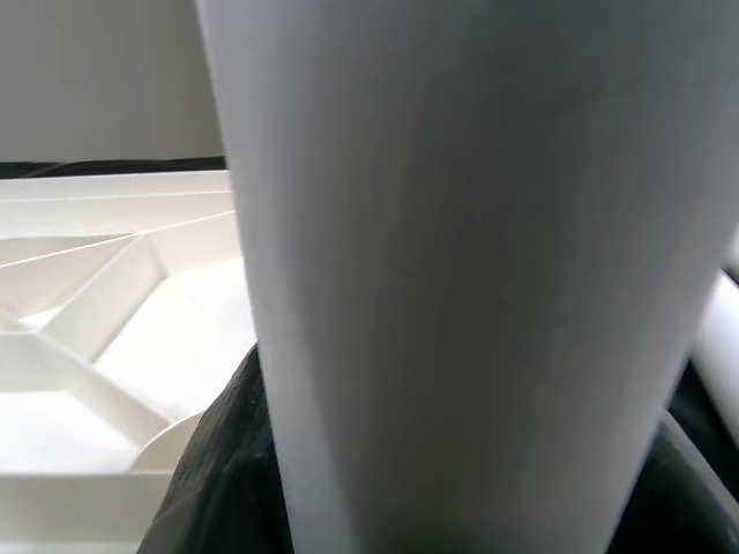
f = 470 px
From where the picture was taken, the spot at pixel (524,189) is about 47 mm away.
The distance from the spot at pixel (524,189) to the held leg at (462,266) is 10 mm.
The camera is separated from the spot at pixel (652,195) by 48 mm.
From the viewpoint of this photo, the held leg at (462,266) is 51 mm away.
